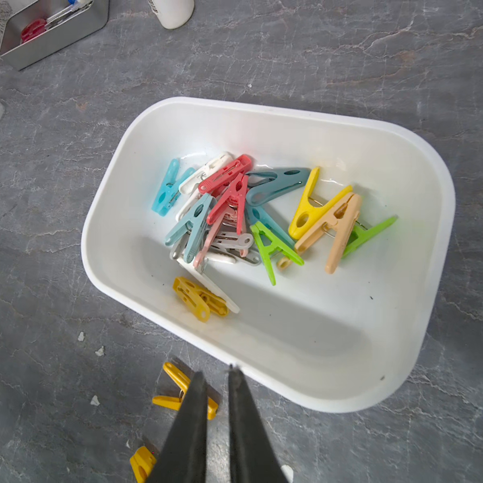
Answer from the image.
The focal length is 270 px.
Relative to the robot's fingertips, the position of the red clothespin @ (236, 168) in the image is higher.
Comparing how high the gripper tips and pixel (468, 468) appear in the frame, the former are higher.
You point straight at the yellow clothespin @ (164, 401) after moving 40 millimeters to the left and 129 millimeters down.
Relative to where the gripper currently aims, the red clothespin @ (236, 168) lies 21 millimeters to the right and 26 millimeters up.
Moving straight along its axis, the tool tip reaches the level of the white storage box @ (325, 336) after 89 millimeters.
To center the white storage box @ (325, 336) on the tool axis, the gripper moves 84 millimeters to the right and 68 millimeters down.
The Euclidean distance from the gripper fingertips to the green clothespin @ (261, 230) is 145 millimeters.
